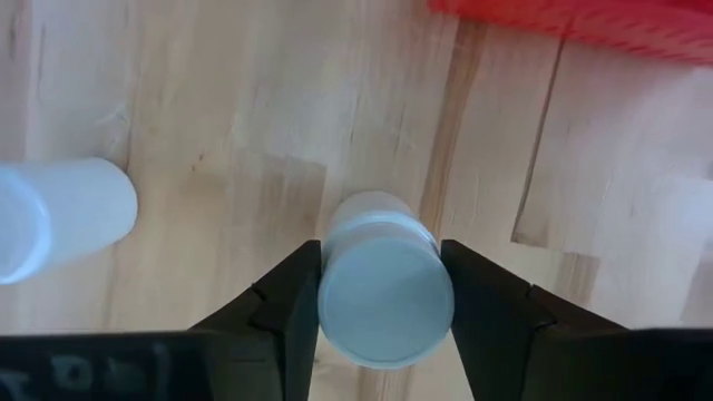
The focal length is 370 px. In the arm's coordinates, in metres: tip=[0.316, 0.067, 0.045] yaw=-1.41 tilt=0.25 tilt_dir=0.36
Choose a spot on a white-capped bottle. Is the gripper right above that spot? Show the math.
White-capped bottle: pixel (386, 295)
Going straight down, the gripper lands at: (389, 261)
Gap right in the picture ≈ -0.002 m
Gap up in the picture ≈ -0.004 m
Picture right, in the arm's axes = (cos(yaw), sin(yaw)) = (cos(-1.41), sin(-1.41)) = (0.160, -0.987)
Picture up, in the arm's axes = (-sin(yaw), cos(yaw)) = (0.987, 0.160)
Move = gap right × picture right + gap up × picture up = -0.002 × (0.160, -0.987) + (-0.004) × (0.987, 0.160) = (-0.004, 0.001) m
Goal = tip + move = (0.316, 0.067) + (-0.004, 0.001) = (0.312, 0.068) m
Distance to move = √((-0.004)² + 0.001²) = 0.004 m
Lined up (within 0.02 m)? 0.004 < 0.02, so yes
